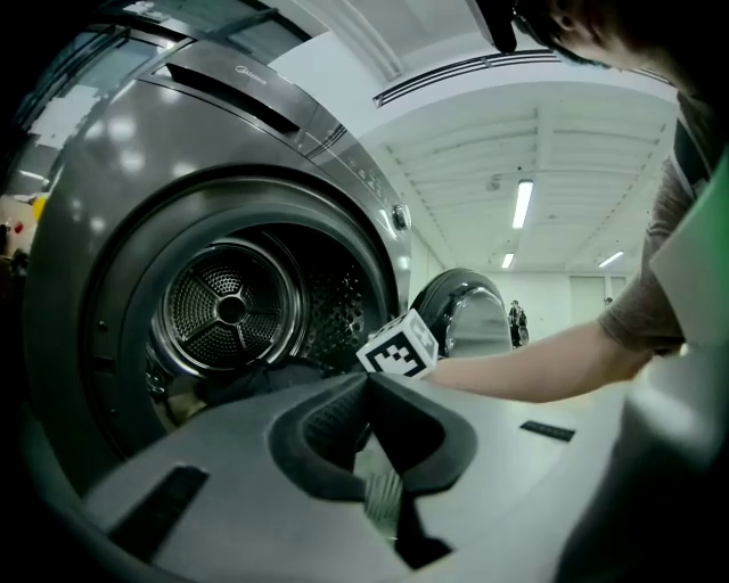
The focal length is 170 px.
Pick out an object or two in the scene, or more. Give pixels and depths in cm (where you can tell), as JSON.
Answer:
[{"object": "grey slotted basket", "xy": [382, 497]}, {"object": "round door", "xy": [467, 306], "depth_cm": 40.1}, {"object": "open front-loading machine", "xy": [115, 227]}]

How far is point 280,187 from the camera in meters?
0.168

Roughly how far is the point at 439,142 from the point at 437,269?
11.084ft

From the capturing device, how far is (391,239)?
35.1 centimetres

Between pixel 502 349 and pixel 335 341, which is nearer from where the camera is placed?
pixel 502 349

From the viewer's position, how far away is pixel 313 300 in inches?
26.40

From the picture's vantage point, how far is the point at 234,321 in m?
0.498

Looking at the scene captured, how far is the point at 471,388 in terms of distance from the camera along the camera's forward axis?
0.160 meters

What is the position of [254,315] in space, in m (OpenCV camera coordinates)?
(-0.402, 0.102, 0.559)

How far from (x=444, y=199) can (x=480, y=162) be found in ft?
3.135

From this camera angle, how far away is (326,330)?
2.046 ft

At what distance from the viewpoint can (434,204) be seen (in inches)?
111.92

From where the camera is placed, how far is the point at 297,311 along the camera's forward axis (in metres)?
0.669

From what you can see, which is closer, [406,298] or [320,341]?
[406,298]

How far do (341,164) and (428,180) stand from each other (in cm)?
274.0

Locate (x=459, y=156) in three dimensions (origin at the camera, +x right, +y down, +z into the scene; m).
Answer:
(1.214, -1.699, 1.732)

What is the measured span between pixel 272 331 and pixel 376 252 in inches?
21.16

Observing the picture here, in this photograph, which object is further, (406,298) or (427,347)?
(406,298)
